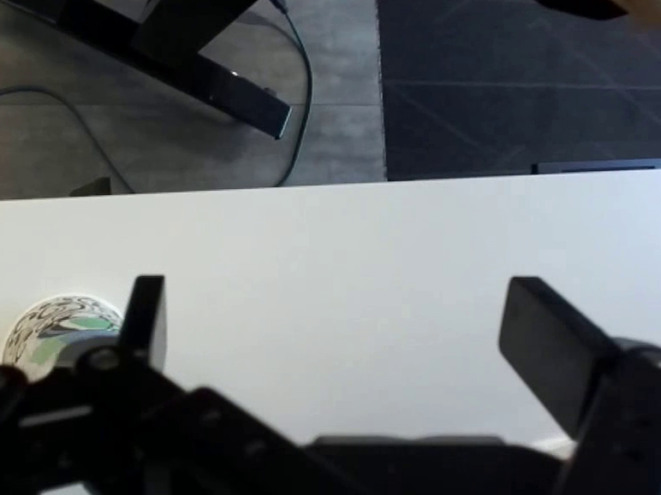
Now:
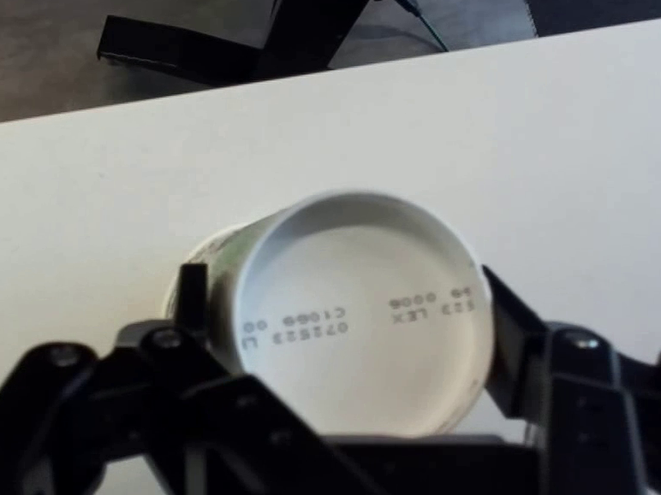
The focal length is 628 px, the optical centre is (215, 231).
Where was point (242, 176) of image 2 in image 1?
[65, 259]
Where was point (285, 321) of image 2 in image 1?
hidden
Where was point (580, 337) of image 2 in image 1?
on the gripper
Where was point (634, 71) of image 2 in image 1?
[321, 219]
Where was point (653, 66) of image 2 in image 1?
[333, 217]
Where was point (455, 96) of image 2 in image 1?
[210, 222]
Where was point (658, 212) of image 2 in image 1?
[311, 307]
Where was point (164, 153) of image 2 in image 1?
[16, 239]
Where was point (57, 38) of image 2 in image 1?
out of view
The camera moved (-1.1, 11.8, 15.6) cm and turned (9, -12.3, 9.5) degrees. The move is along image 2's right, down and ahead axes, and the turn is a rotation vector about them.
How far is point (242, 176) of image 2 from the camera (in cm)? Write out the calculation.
In image 1: (65, 259)
Lens distortion: small
Corrected for the turn = (65, 259) rotated by (-9, 12.3, -9.5) degrees = (215, 371)
Shift in y = 371 - 176 = 195 px
Pixels from centre = 371 - 231 = 140 px
Depth = (focal length × move down - pixels from centre × move ahead) / shift = (628 × 11.8 - 140 × 15.6) / 195 = (7410.4 - 2184) / 195 = 5226.4 / 195 = 26.8 cm
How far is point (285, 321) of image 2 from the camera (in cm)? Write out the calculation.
In image 1: hidden, so can't triangulate
Estimated depth ≈ 15.1 cm
